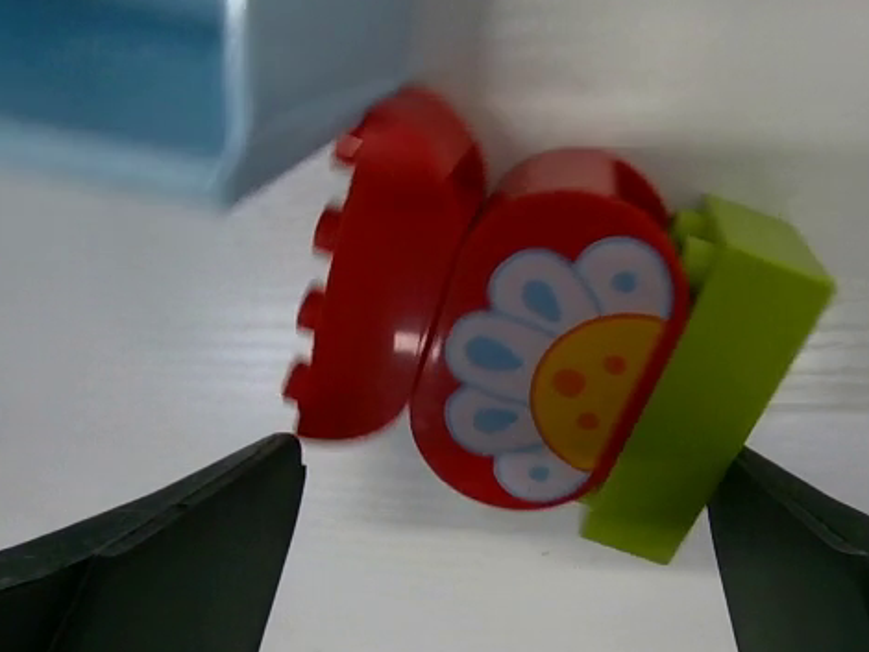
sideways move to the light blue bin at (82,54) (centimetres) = left 6
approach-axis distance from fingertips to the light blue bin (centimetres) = 2
